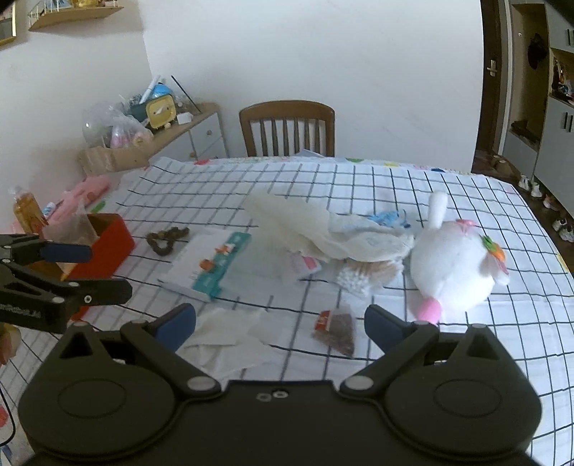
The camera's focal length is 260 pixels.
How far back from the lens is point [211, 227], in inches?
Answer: Maybe 17.2 in.
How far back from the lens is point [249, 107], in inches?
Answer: Maybe 43.4 in.
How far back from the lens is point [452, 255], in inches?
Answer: Maybe 8.8 in.
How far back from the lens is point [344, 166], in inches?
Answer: Maybe 21.4 in.
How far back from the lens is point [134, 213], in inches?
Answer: Maybe 20.3 in.
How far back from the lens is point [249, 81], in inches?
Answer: Maybe 42.7 in.
